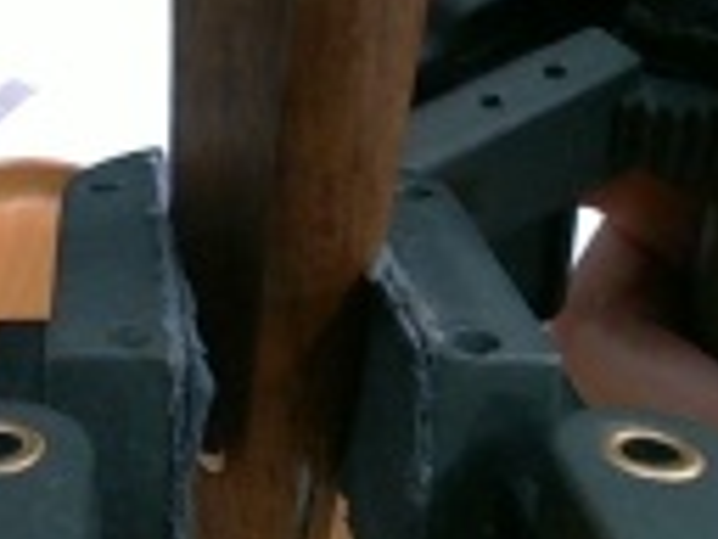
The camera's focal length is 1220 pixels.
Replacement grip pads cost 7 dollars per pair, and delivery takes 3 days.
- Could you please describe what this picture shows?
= It is a close-up of dark gripper jaws on either side of a brown, wood-like upright object, with a bright white area and part of what looks like a hand in the background.
- Between the spot at pixel column 367, row 210 and the spot at pixel column 518, row 25, what's the distance? Measure in inches.
= 4
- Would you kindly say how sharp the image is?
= Rather blurry and low in resolution.
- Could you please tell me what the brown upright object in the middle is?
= It looks like a wooden handle or post with a visible grain.
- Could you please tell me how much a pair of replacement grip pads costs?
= 7 dollars.
